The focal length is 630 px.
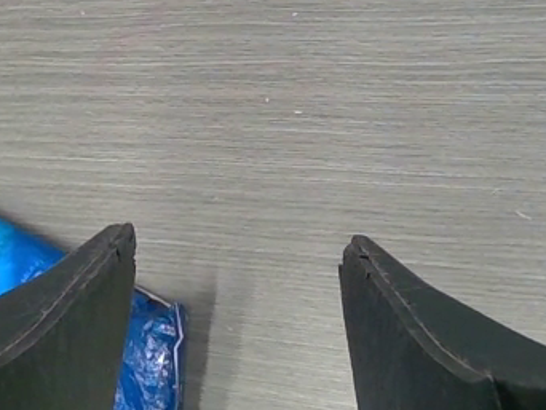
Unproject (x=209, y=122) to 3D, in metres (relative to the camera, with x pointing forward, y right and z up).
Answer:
(0.400, -0.041, 0.054)

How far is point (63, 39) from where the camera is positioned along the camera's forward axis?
1.416 ft

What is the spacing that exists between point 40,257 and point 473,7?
1.012 ft

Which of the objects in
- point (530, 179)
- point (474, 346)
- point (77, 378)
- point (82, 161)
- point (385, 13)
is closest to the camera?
point (474, 346)

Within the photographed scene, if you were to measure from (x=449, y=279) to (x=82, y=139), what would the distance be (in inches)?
10.00

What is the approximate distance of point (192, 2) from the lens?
1.342ft

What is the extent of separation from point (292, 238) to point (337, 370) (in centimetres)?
8.1

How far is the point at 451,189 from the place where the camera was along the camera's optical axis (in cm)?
36.3

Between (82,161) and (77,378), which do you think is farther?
(82,161)

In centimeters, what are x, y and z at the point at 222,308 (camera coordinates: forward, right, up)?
(39.1, -3.1, -6.4)

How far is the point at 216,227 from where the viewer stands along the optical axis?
39.5 cm

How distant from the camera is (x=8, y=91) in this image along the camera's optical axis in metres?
0.44

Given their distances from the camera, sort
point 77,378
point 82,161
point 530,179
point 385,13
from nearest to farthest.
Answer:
1. point 77,378
2. point 530,179
3. point 385,13
4. point 82,161

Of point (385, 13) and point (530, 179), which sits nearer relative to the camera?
point (530, 179)

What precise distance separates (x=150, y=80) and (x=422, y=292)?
34.0cm

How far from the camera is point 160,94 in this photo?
41.0cm

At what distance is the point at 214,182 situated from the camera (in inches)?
15.65

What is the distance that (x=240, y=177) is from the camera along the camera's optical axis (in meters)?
0.39

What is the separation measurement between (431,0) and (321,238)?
157 millimetres

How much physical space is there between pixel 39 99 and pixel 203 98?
0.12 metres

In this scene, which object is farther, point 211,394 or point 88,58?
point 88,58

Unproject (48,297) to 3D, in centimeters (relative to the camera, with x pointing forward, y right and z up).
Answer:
(9.9, -3.6, -1.5)

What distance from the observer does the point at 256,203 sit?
1.279 ft
